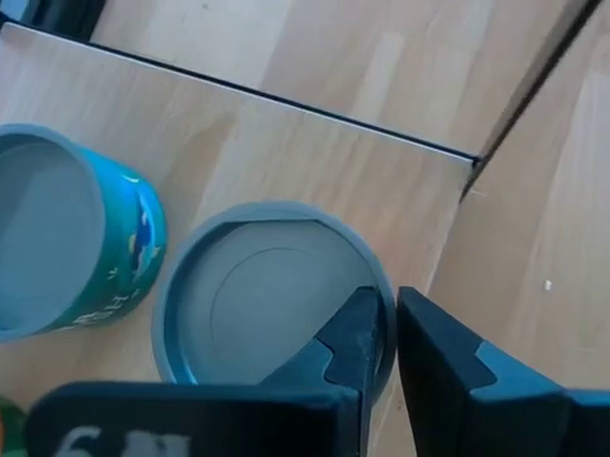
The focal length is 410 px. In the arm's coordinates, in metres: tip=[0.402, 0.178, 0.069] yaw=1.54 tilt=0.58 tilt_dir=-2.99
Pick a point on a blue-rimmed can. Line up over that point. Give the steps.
Blue-rimmed can: at (52, 230)
Going straight down, the gripper lands at: (389, 312)
Offset right in the picture ≈ -0.100 m
Offset up in the picture ≈ 0.023 m
Picture right, in the arm's axes = (cos(yaw), sin(yaw)) = (cos(1.54), sin(1.54)) = (0.031, 1.000)
Picture up, in the arm's axes = (-sin(yaw), cos(yaw)) = (-1.000, 0.031)
Move = offset right × picture right + offset up × picture up = -0.100 × (0.031, 1.000) + 0.023 × (-1.000, 0.031) = (-0.026, -0.099) m
Target = tip + move = (0.402, 0.178) + (-0.026, -0.099) = (0.376, 0.079) m
Distance to move = √((-0.026)² + (-0.099)²) = 0.102 m
Lined up to begin with (within 0.02 m)? 0.102 ≥ 0.02, so no
